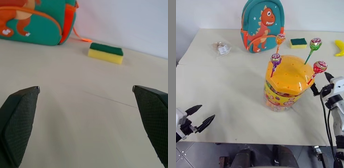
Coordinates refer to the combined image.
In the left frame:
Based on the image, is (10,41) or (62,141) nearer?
(62,141)

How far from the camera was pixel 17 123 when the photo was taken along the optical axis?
0.07m

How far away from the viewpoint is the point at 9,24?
35.8 centimetres

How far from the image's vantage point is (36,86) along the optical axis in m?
0.10

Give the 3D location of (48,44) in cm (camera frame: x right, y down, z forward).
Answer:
(-10.7, -12.1, 41.4)

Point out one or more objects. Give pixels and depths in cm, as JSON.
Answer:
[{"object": "backpack", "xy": [30, 21], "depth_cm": 37.0}, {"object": "sponge", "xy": [105, 52], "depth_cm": 40.9}]

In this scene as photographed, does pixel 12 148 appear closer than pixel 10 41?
Yes

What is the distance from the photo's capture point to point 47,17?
377 millimetres

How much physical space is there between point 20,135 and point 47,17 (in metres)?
0.38

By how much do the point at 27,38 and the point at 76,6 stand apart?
17.2cm

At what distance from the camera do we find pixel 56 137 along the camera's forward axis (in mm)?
143

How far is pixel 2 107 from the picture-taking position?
65 mm

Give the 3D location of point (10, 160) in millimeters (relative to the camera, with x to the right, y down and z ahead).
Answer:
(-33, 35, 61)

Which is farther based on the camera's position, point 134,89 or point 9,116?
point 134,89

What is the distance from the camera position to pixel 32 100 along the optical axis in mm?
86

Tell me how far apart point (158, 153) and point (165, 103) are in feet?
0.09

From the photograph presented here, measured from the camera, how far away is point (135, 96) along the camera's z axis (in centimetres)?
10.1

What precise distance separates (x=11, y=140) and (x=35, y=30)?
1.254 feet
